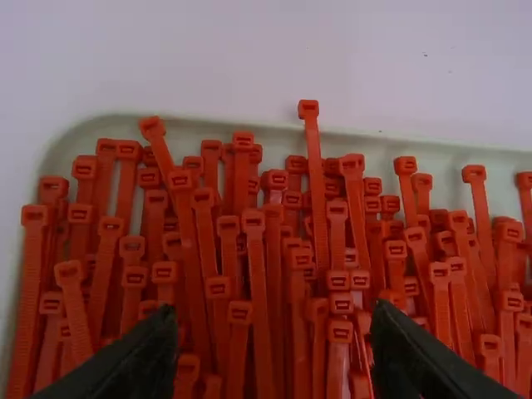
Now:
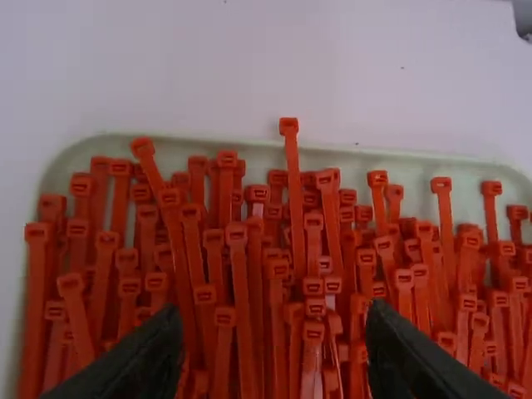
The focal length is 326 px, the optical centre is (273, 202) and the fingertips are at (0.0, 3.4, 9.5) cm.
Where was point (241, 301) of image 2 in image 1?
[258, 295]
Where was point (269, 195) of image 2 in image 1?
[288, 183]
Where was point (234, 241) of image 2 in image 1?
[251, 228]
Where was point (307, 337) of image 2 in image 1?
[334, 337]
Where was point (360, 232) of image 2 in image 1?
[387, 223]
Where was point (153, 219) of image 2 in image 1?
[162, 205]
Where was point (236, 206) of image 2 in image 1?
[252, 193]
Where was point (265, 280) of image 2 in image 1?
[285, 273]
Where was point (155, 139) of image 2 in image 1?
[166, 119]
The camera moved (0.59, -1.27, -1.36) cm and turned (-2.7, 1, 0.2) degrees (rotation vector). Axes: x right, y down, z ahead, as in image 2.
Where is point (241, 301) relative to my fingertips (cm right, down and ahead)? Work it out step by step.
Same point in image 1: (258, 295)
Lens distortion: small
Without the rotation = (258, 295) rotated by (2.7, -1, -0.2) degrees = (253, 279)
Parallax in y = 279 - 301 = -22 px
Pixels from centre = 279 - 202 = 77 px
Depth = (focal length * move down - pixels from centre * move ahead) / parallax = (326 * (-1.27) - 77 * (-1.36)) / (-22) = (-414.02 - (-104.72)) / (-22) = -309.3 / (-22) = 14.1 cm
Right of the camera = (x - centre x) * depth / focal length = (241 - 273) * 14.1 / 326 = -1.4 cm
Down from the camera = (y - centre y) * depth / focal length = (301 - 202) * 14.1 / 326 = 4.3 cm
Offset = (right, down, depth) - fingertips = (-1.4, 4.3, 14.1) - (0.0, 3.4, 9.5) = (-1.4, 0.9, 4.6) cm
Between the fingers? no
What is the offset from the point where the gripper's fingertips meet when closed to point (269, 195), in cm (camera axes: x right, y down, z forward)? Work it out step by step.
Same point in image 1: (288, 183)
Lens distortion: small
Without the rotation = (288, 183) rotated by (2.7, -1, -0.2) degrees = (282, 168)
Parallax in y = 168 - 195 = -27 px
Pixels from centre = 168 - 202 = -34 px
Depth = (focal length * move down - pixels from centre * move ahead) / parallax = (326 * (-1.27) - (-34) * (-1.36)) / (-27) = (-414.02 - 46.24) / (-27) = -460.26 / (-27) = 17.0 cm
Right of the camera = (x - centre x) * depth / focal length = (269 - 273) * 17.0 / 326 = -0.2 cm
Down from the camera = (y - centre y) * depth / focal length = (195 - 202) * 17.0 / 326 = -0.4 cm
Offset = (right, down, depth) - fingertips = (-0.2, -0.4, 17.0) - (0.0, 3.4, 9.5) = (-0.2, -3.8, 7.5) cm
Between the fingers? no
